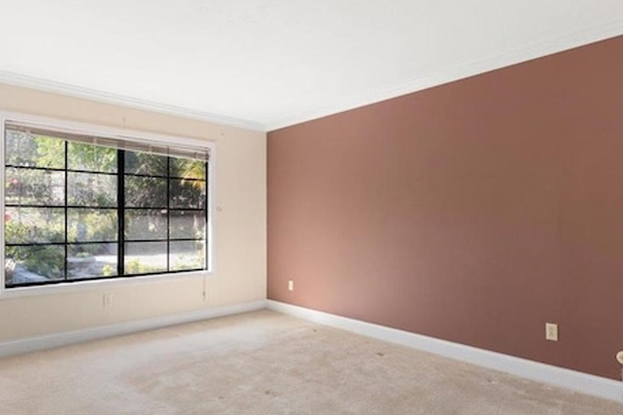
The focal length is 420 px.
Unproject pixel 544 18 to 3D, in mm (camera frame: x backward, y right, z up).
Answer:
(-2760, 1482, 1196)

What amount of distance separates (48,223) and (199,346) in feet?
6.03

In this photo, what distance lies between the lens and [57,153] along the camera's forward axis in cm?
394

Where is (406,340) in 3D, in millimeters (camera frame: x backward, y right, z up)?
(-3867, 891, -1251)

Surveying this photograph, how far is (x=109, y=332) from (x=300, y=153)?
2.87 metres

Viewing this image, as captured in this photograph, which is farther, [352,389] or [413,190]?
[413,190]

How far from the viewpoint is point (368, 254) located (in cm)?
427

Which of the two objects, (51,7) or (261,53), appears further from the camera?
(261,53)

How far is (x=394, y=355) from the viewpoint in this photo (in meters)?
3.59

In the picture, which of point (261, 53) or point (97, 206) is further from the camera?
point (97, 206)

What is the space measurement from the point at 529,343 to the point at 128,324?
3.72 metres

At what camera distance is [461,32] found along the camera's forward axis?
2934mm

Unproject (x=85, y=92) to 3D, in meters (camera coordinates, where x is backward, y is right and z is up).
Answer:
(-4.00, -2.18, 1.10)

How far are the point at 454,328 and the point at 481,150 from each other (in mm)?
1500

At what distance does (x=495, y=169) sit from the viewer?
3.36 metres

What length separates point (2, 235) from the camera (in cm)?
351

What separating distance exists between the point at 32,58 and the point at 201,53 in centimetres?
134

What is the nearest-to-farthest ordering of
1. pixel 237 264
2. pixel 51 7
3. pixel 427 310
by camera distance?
pixel 51 7 < pixel 427 310 < pixel 237 264

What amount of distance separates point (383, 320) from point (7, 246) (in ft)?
11.6

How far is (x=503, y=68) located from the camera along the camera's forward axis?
10.9 ft

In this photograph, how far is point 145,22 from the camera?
2.71 meters

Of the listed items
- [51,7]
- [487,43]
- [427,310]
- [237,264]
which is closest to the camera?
[51,7]

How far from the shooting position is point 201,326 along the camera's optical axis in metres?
4.48
